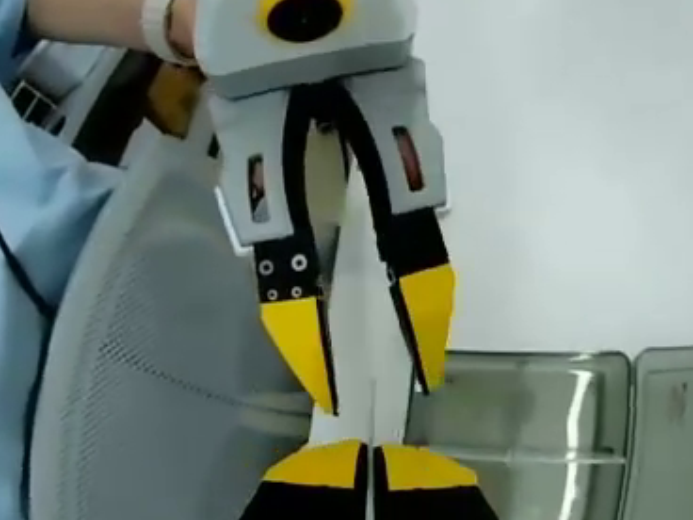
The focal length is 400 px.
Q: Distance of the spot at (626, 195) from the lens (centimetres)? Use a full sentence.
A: The spot at (626, 195) lies at roughly 22.4 centimetres from the camera.
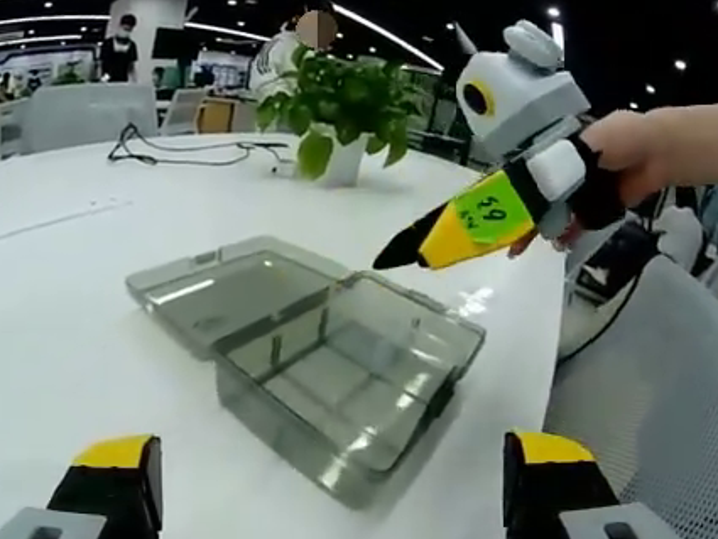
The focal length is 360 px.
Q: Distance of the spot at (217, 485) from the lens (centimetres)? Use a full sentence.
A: The spot at (217, 485) lies at roughly 14.7 centimetres from the camera.
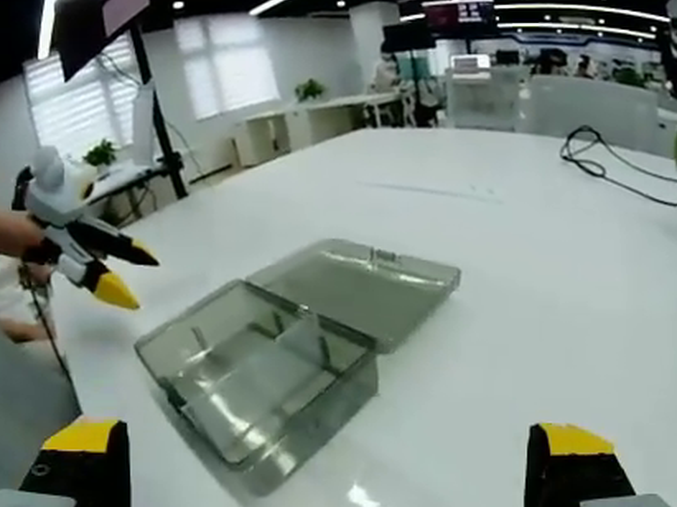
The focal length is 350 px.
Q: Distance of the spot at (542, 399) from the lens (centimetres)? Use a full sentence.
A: The spot at (542, 399) lies at roughly 18.8 centimetres from the camera.
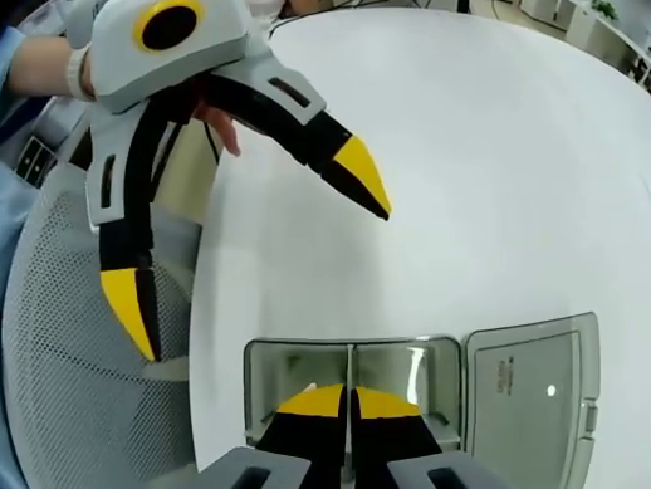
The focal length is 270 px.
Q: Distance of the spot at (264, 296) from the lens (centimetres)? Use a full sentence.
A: The spot at (264, 296) lies at roughly 19.2 centimetres from the camera.
